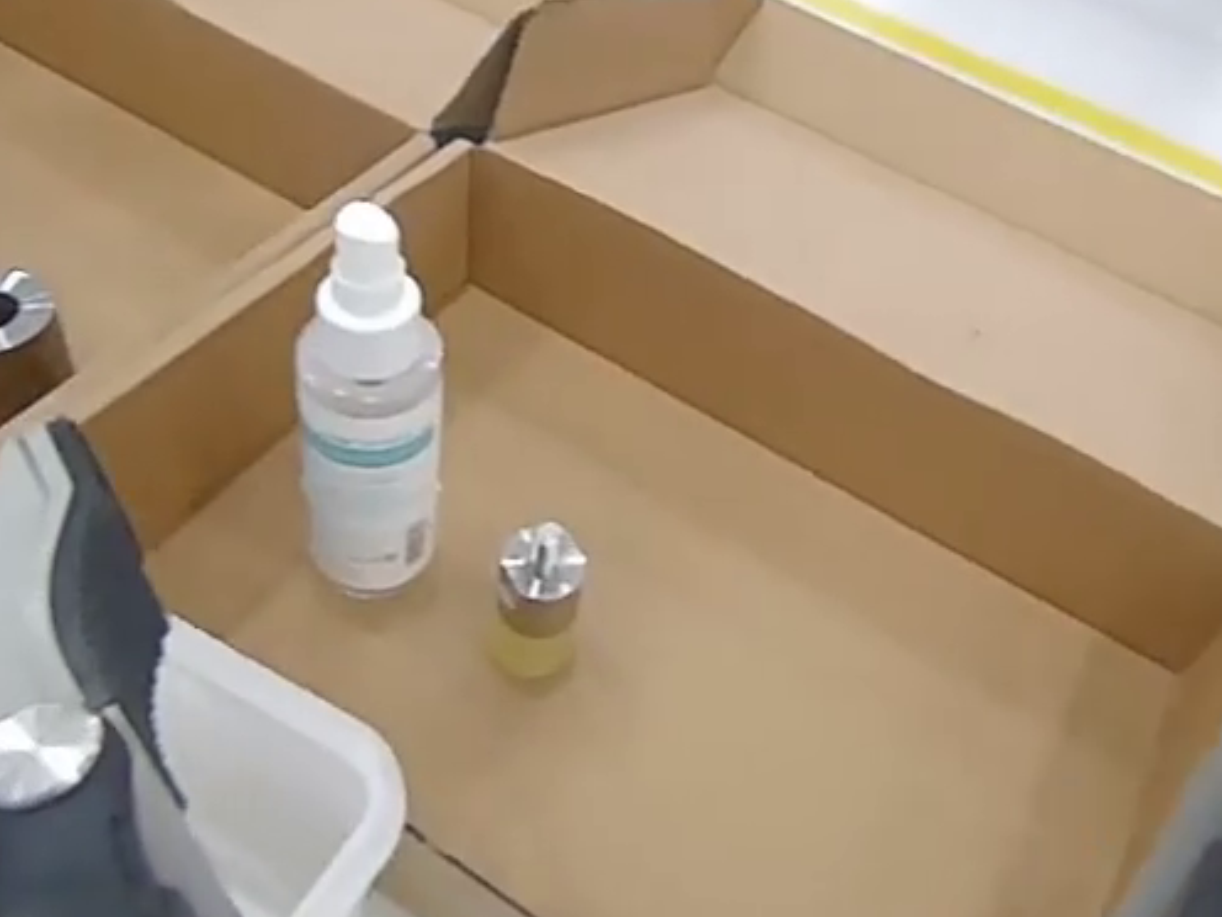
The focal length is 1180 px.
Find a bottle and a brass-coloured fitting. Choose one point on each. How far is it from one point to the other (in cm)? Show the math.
Bottle: at (370, 405), depth: about 31.8 cm
Brass-coloured fitting: at (535, 592), depth: about 33.8 cm
Offset across the image: about 6.8 cm
Depth offset = 33.8 - 31.8 = 2.0 cm
Straight-line distance = sqrt(offset across the image^2 + depth offset^2) = sqrt(6.8^2 + 2.0^2) = 7.1 cm
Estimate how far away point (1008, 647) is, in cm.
40.8
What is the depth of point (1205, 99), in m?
2.010
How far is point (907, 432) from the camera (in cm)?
41.7
